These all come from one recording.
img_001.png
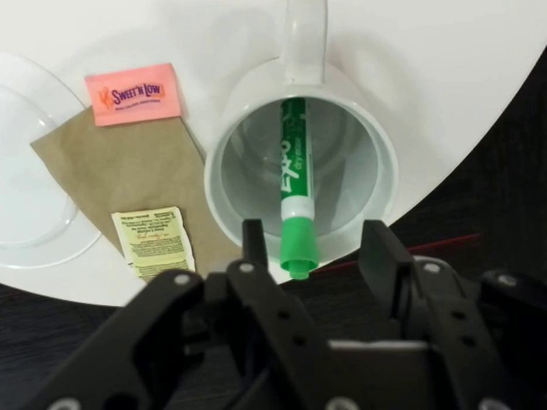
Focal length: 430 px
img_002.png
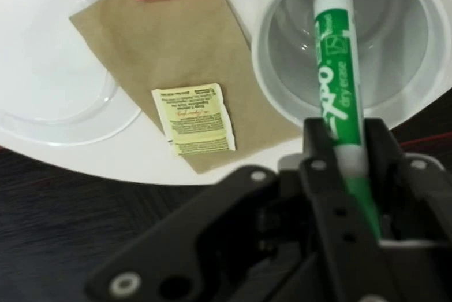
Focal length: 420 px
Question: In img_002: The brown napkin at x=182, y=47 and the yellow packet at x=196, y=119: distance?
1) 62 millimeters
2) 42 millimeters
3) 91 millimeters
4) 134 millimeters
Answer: 1

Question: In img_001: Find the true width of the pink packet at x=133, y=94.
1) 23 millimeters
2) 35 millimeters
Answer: 2

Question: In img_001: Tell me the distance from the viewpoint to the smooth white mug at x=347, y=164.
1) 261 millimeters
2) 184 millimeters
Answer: 1

